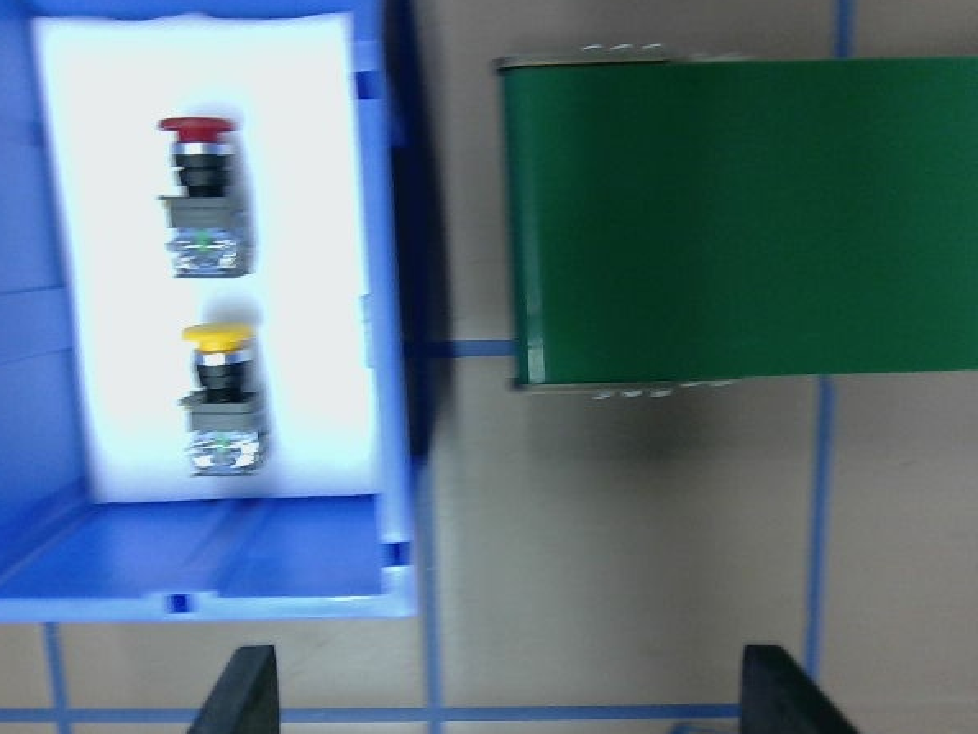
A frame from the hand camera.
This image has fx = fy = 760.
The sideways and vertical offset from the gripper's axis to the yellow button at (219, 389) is 14 cm left and 3 cm up.
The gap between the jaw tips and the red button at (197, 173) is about 32 cm.
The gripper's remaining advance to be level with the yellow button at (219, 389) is 25 cm.
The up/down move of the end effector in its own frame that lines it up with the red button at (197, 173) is 14 cm up.
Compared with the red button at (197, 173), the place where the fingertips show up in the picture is lower.
